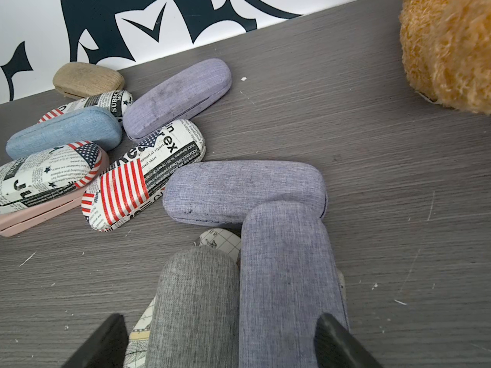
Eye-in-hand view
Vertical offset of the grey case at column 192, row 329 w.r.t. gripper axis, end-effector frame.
Down: 5.8 centimetres.
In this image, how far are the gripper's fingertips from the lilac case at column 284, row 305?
6.7 centimetres.
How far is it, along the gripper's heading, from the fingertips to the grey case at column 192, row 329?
3.9 centimetres.
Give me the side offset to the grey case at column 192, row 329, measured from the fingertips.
Left: 2.0 centimetres.
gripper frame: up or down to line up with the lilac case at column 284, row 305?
Down.
